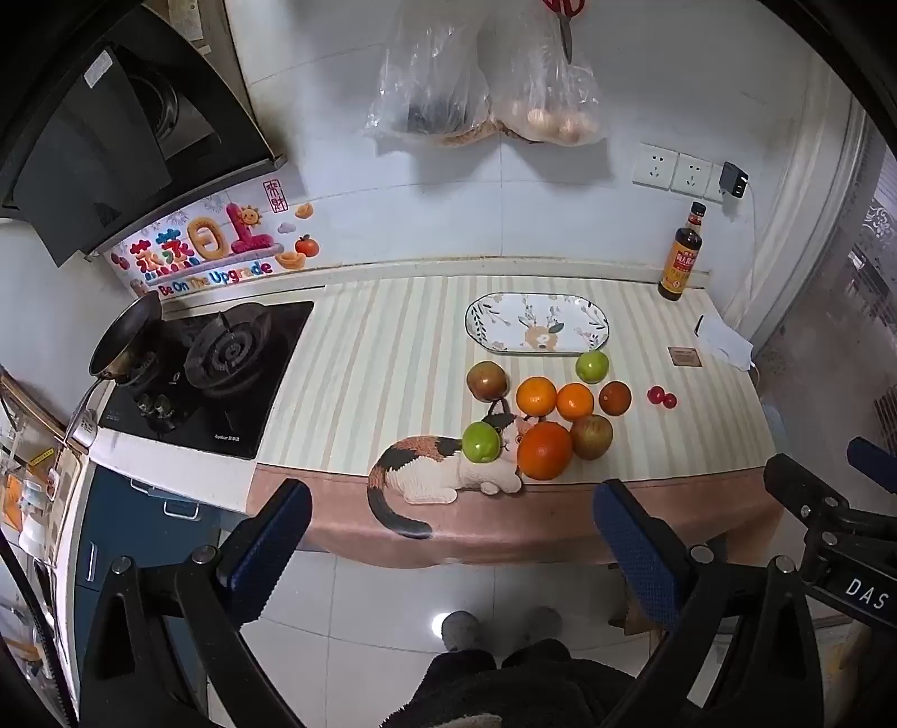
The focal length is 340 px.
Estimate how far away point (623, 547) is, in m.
0.089
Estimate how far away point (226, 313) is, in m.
0.722
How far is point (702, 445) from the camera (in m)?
0.476
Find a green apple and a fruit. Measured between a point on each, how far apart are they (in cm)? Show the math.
Green apple: at (481, 443), depth ~ 48.0 cm
Fruit: at (546, 446), depth ~ 45.0 cm
Offset in the image plane ~ 8.7 cm
Depth offset = 48.0 - 45.0 = 3.0 cm
Total distance = sqrt(offset in the image plane**2 + depth offset**2) = sqrt(8.7**2 + 3.0**2) = 9.2 cm
